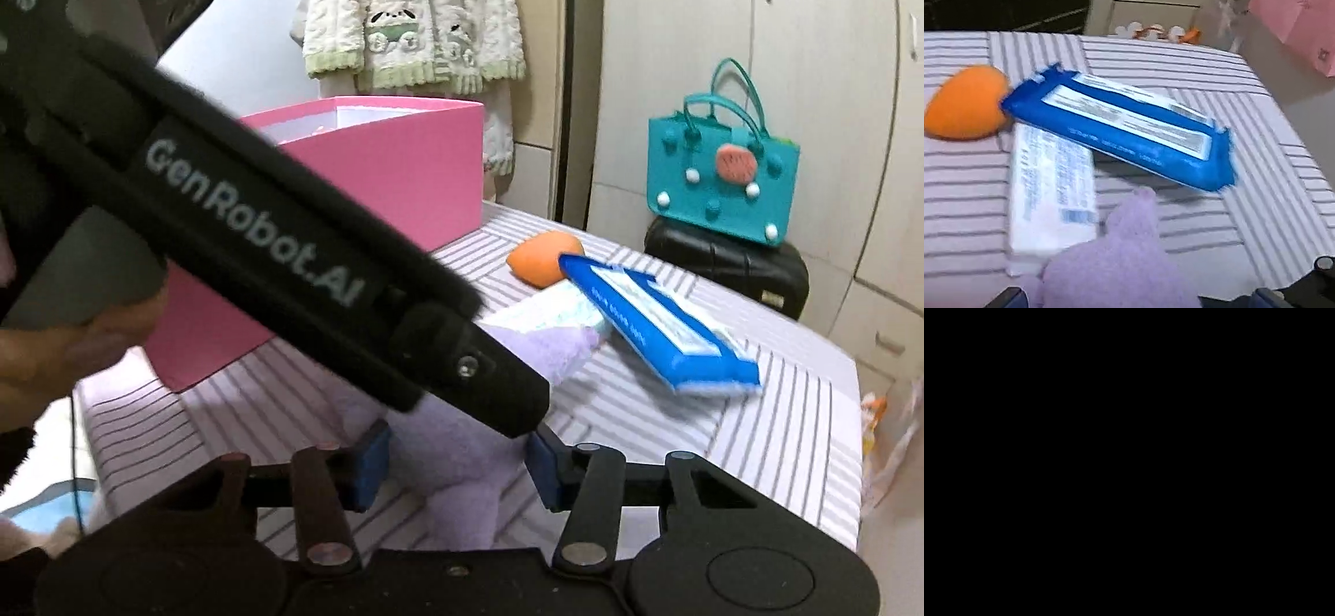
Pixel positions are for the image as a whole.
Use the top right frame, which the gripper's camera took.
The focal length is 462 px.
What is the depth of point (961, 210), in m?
0.221
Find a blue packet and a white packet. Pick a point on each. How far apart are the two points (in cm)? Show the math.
Blue packet: at (1128, 126), depth ~ 24.1 cm
White packet: at (1051, 197), depth ~ 21.4 cm
Difference across the image ~ 5.1 cm
Depth difference = 24.1 - 21.4 = 2.7 cm
Straight-line distance = sqrt(difference across the image**2 + depth difference**2) = sqrt(5.1**2 + 2.7**2) = 5.8 cm
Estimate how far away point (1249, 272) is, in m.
0.246
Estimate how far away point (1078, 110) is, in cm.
24.1
